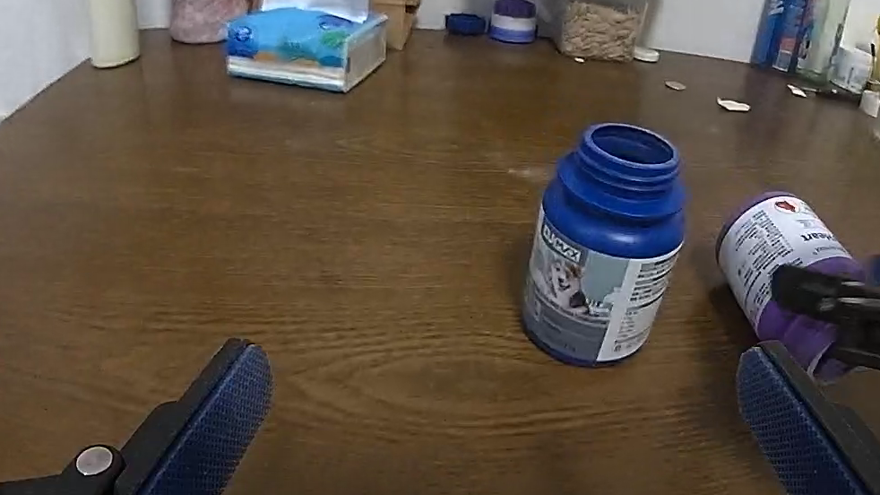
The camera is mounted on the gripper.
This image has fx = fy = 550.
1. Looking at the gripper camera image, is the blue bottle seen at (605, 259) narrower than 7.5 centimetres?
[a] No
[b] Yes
[b] Yes
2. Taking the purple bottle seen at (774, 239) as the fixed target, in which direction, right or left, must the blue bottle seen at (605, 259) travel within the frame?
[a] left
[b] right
[b] right
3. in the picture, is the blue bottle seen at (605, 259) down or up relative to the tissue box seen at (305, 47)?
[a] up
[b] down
[b] down
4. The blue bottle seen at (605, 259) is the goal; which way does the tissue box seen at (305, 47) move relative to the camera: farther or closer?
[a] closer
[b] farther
[a] closer
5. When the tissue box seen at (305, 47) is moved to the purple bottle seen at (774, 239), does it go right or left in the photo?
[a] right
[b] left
[a] right
